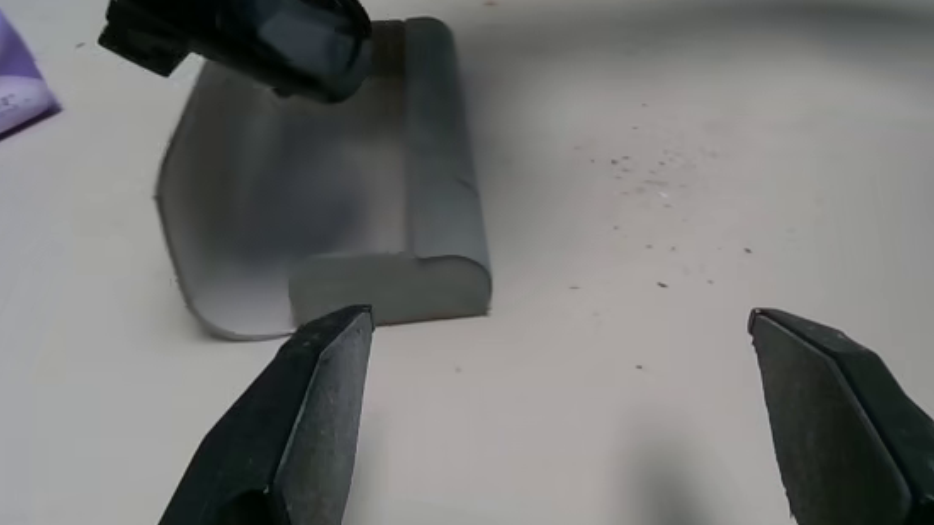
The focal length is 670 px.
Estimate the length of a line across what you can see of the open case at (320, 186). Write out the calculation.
Actual size: about 9.4 cm
Opposite edges: (159, 213), (472, 161)
Size in pixels = sqrt((472 - 159)^2 + (213 - 161)^2) = 317 px
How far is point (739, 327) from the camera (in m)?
0.188
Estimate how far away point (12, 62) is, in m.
0.260
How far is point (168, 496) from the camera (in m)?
0.156
